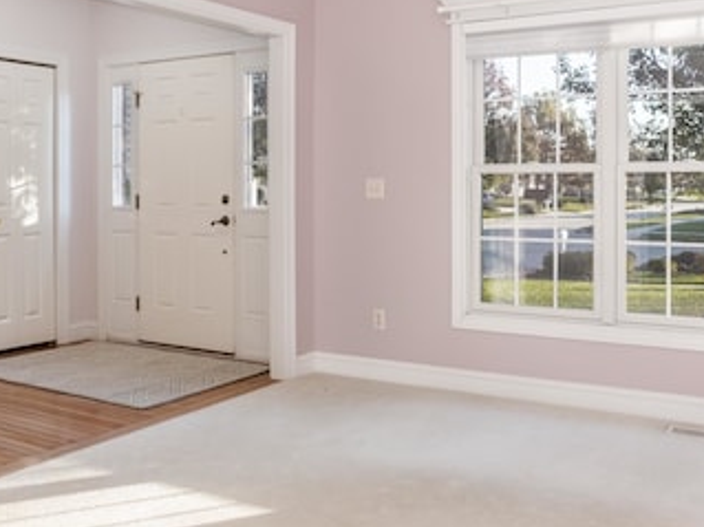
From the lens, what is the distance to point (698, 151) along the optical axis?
4.16m

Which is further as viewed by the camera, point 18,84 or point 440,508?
point 18,84

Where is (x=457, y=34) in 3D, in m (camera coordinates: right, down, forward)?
(0.63, -1.37, 4.72)

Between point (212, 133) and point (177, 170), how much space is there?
46 cm

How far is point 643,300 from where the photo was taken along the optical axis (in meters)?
4.41

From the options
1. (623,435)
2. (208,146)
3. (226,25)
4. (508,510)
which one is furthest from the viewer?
(208,146)

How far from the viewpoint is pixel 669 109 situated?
421 cm

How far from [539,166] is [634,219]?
63 cm

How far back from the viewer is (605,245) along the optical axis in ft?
14.6

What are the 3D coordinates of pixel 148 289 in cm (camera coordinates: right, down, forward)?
(-155, 19, 644)

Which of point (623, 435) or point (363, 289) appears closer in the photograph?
point (623, 435)

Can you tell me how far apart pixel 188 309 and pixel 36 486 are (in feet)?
8.99

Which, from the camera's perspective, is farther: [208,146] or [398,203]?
[208,146]

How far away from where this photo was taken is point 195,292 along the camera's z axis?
617 centimetres

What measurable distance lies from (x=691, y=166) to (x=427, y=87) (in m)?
1.62

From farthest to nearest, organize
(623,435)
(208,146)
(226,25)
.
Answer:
(208,146)
(226,25)
(623,435)

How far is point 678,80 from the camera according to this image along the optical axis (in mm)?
4171

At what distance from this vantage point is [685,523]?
295cm

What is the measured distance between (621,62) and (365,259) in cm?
199

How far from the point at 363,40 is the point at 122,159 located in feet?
8.21

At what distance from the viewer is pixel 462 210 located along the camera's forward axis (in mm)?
4844

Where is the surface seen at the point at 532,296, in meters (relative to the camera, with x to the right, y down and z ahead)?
(1.08, 0.19, 4.79)

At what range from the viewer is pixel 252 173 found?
5.75 m
